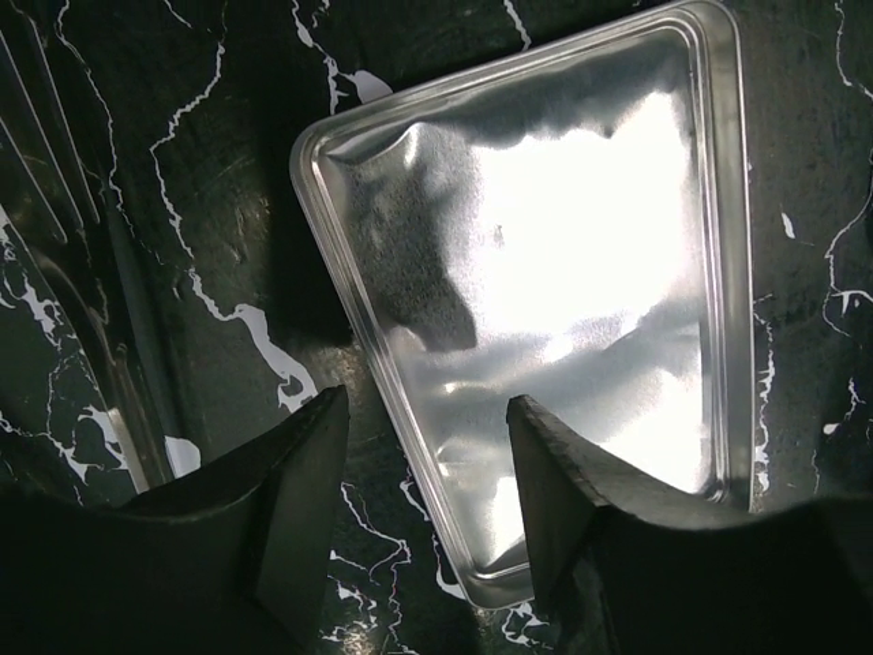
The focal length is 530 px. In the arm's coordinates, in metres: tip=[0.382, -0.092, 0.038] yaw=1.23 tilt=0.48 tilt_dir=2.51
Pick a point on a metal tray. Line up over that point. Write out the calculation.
Metal tray: at (528, 219)
Where the gripper would land: (420, 361)
Offset right in the image ≈ 0.032 m
Offset up in the image ≈ 0.045 m
Image right, in the arm's axes = (cos(yaw), sin(yaw)) = (cos(1.23), sin(1.23)) = (0.334, 0.942)
Image up, in the arm's axes = (-sin(yaw), cos(yaw)) = (-0.942, 0.334)
Move = offset right × image right + offset up × image up = 0.032 × (0.334, 0.942) + 0.045 × (-0.942, 0.334) = (-0.032, 0.045) m
New position = tip + move = (0.382, -0.092) + (-0.032, 0.045) = (0.350, -0.047) m
Distance to move = √((-0.032)² + 0.045²) = 0.055 m
Lined up to begin with (within 0.02 m)? 0.055 ≥ 0.02, so no
